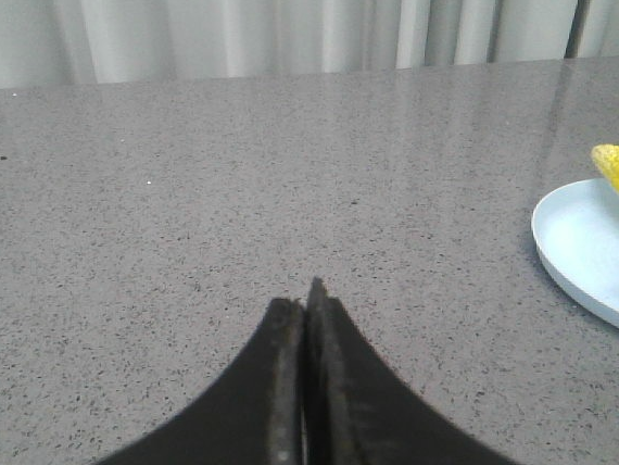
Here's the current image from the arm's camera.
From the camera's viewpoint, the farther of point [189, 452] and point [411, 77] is point [411, 77].
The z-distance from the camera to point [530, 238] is 40.7 cm.
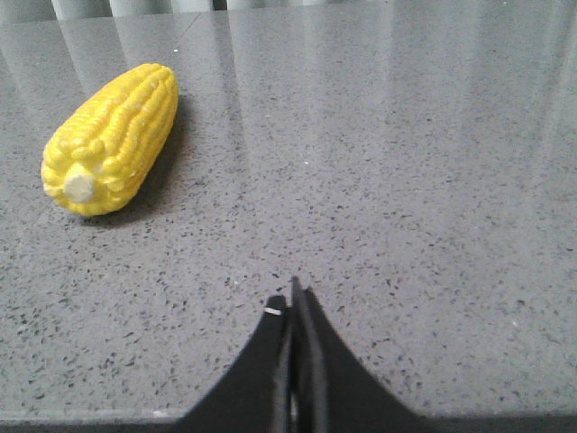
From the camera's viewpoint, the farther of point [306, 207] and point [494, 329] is point [306, 207].
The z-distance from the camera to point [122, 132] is 22.8 cm.
